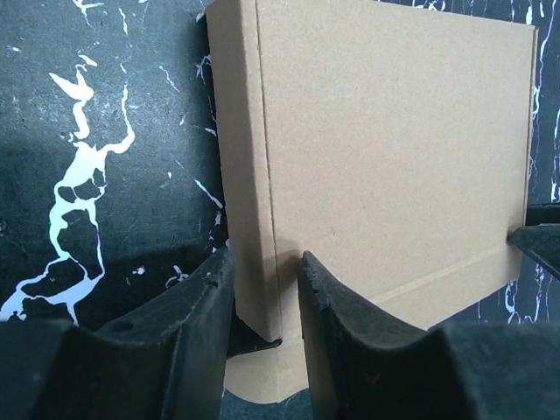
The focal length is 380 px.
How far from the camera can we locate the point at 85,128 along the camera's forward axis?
13.0 cm

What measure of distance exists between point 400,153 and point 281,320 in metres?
0.092

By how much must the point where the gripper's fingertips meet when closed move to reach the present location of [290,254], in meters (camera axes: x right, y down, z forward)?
(0.010, -0.002, -0.002)

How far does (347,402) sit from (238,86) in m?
0.107

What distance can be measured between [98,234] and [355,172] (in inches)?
4.10

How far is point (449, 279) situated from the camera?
0.212m

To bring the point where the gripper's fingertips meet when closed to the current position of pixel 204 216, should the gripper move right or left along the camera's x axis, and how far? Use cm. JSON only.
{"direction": "left", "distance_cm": 2.6}

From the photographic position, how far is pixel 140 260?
0.146m

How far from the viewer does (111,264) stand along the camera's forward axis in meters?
0.140

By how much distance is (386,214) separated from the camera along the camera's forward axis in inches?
6.86

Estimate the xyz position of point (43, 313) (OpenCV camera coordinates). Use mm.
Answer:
(-83, 36, 129)

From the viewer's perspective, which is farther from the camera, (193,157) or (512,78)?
(512,78)

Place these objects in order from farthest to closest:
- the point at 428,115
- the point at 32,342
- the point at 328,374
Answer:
the point at 428,115 > the point at 328,374 > the point at 32,342

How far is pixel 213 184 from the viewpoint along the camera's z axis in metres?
0.160

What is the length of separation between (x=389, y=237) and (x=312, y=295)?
8.9 cm

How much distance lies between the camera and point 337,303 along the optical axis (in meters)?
0.092

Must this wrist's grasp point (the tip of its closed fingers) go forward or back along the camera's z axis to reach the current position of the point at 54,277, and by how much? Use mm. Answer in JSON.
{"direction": "back", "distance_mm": 19}

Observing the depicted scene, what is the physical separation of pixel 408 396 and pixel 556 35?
1.241 feet

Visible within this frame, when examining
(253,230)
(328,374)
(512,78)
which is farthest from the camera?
(512,78)

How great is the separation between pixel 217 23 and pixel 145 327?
112 millimetres

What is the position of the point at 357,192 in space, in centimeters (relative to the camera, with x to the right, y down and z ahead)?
(3.3, -0.8, 16.2)

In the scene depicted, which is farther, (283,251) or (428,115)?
(428,115)

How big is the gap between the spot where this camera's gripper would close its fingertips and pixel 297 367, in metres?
0.050

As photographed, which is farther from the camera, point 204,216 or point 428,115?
point 428,115

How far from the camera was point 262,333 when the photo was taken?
5.97 inches

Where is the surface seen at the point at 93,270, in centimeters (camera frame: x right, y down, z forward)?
(-6.9, 2.2, 13.7)

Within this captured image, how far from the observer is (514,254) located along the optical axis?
254mm
